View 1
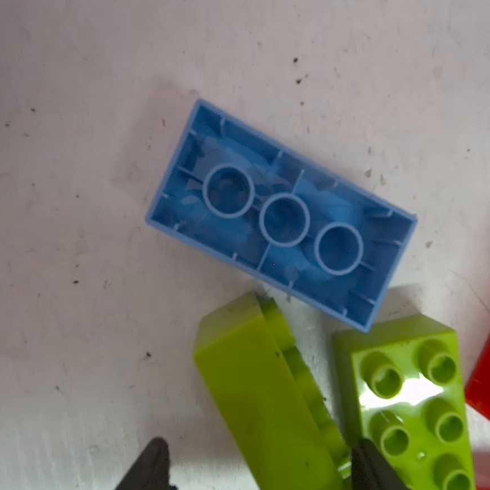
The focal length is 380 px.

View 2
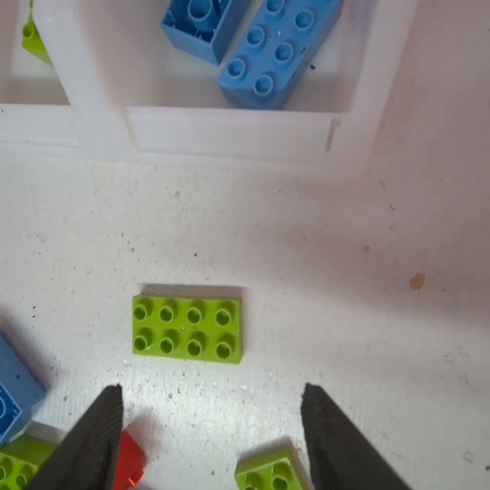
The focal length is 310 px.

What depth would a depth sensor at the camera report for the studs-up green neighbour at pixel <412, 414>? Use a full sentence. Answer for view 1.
In camera coordinates, the studs-up green neighbour at pixel <412, 414> has a depth of 0.107m.
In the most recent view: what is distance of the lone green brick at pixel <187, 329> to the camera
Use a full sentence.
The lone green brick at pixel <187, 329> sits 0.172m from the camera.
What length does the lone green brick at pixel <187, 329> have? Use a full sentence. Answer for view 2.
The longest visible dimension of the lone green brick at pixel <187, 329> is 0.064m.
